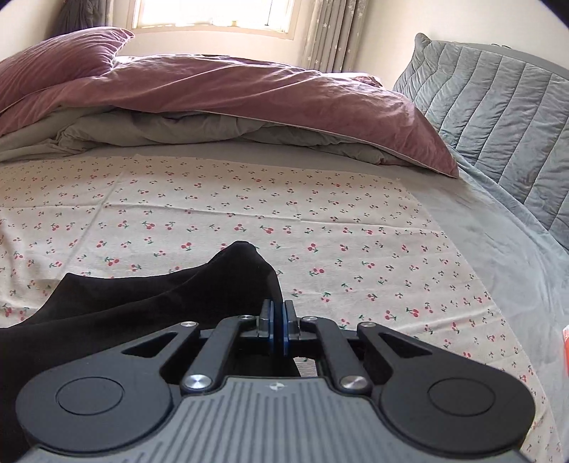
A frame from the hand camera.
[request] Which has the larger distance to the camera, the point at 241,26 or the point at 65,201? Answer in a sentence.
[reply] Between the point at 65,201 and the point at 241,26, the one that lies farther from the camera is the point at 241,26.
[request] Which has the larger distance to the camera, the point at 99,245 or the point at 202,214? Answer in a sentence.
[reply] Between the point at 202,214 and the point at 99,245, the one that lies farther from the camera is the point at 202,214.
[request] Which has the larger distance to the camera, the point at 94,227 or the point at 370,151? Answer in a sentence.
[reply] Between the point at 370,151 and the point at 94,227, the one that lies farther from the camera is the point at 370,151.
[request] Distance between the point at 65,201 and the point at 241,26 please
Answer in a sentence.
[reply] The straight-line distance between the point at 65,201 and the point at 241,26 is 219.2 cm.
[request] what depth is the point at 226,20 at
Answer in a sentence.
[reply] The depth of the point at 226,20 is 158.4 cm.
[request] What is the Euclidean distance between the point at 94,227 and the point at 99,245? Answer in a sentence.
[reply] The actual distance between the point at 94,227 and the point at 99,245 is close to 4.2 cm.
